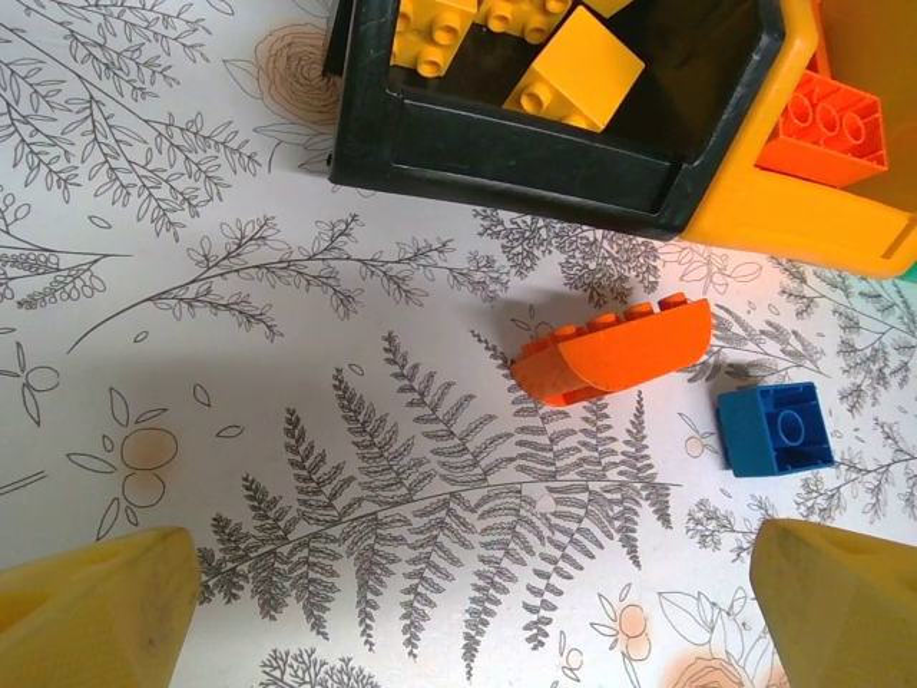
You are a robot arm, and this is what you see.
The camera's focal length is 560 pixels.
A crop window is centered on the blue lego at pixel 771,426. To re-center it on the yellow block at pixel 583,72, which way should it slide, left or right?
left
If fog creeps into the image from the top edge, which of the yellow block at pixel 583,72 or the blue lego at pixel 771,426 is swallowed first?
the yellow block
Leave the rightmost of the two items and take the other. Which one gets taken, the curved orange lego at pixel 612,354 or the blue lego at pixel 771,426?
the curved orange lego
